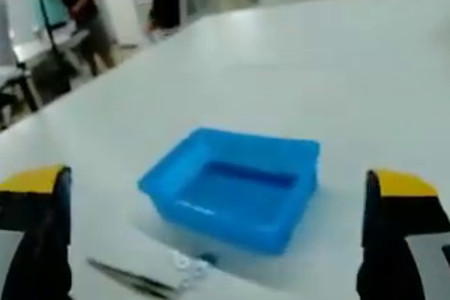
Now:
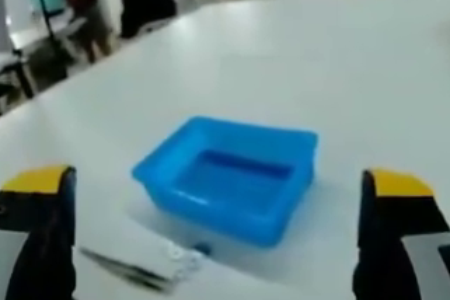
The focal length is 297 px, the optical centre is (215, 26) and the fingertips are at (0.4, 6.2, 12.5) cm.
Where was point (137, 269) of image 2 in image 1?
[143, 279]
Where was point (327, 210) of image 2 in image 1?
[331, 218]
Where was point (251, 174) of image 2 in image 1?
[256, 184]
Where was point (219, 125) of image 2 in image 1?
[223, 136]
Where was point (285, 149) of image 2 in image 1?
[288, 158]
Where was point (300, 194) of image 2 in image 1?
[304, 202]
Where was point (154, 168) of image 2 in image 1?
[160, 180]
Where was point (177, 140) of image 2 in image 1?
[182, 152]
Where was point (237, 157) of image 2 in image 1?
[242, 167]
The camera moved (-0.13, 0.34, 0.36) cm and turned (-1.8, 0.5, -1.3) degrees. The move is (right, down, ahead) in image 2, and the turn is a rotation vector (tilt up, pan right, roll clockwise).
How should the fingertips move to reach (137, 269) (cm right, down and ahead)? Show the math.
Match in image 1: (143, 279)
Lens distortion: too large to triangulate
Depth by eye ~ 20.5 cm
Right of the camera ~ -7.4 cm
Down from the camera ~ 23.1 cm
From the fingertips = (right, down, depth) - fingertips = (-7.4, 23.1, 20.5) - (0.4, 6.2, 12.5) = (-7.8, 16.9, 8.0) cm
Would the fingertips close on that exact spot? no
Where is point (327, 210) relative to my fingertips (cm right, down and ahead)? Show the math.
Match in image 1: (331, 218)
Lens distortion: too large to triangulate
Depth by eye ~ 23.4 cm
Right of the camera ~ 10.9 cm
Down from the camera ~ 17.9 cm
From the fingertips = (right, down, depth) - fingertips = (10.9, 17.9, 23.4) - (0.4, 6.2, 12.5) = (10.5, 11.7, 10.9) cm
Would the fingertips close on that exact spot? no
